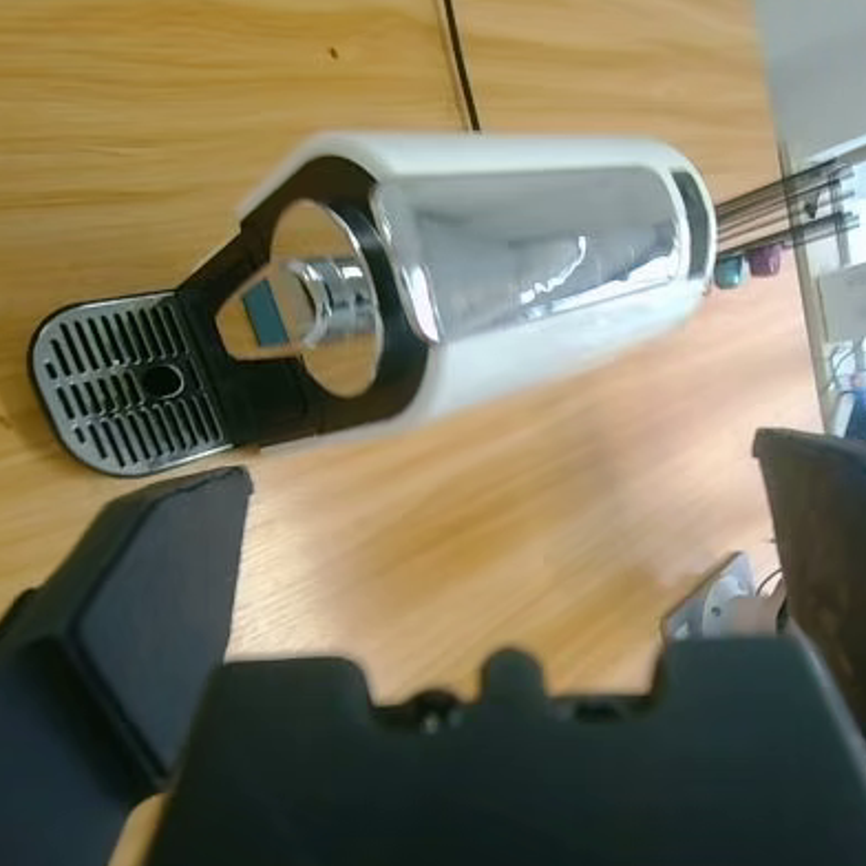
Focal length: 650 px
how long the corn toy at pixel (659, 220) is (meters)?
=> No corn toy in view, so I can't say.
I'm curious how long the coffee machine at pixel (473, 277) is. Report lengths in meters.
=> around 0.32 meters
